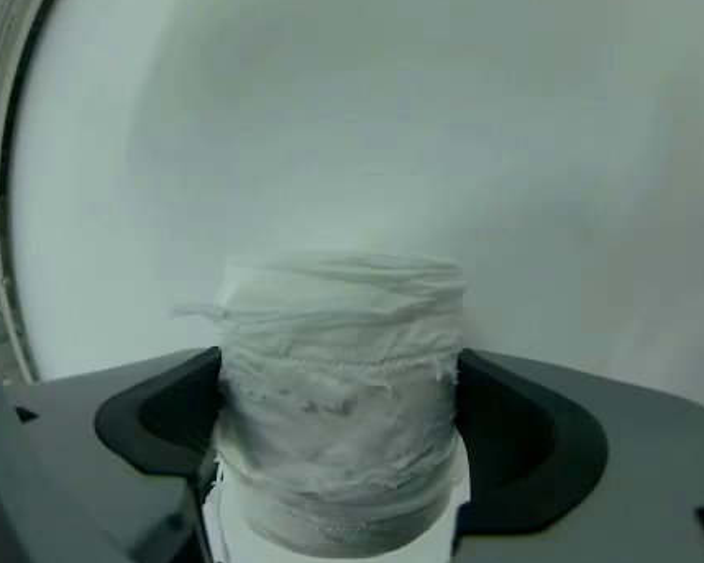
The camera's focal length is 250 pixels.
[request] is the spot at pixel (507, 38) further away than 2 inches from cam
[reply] yes
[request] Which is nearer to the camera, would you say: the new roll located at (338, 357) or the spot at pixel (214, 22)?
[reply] the new roll located at (338, 357)
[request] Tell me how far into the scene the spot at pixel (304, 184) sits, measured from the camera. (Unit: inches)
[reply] roughly 5.9 inches
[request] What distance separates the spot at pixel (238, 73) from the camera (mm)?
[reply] roughly 135 millimeters
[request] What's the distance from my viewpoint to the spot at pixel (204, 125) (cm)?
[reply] roughly 15.6 centimeters
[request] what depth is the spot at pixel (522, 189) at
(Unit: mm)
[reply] roughly 117 millimeters
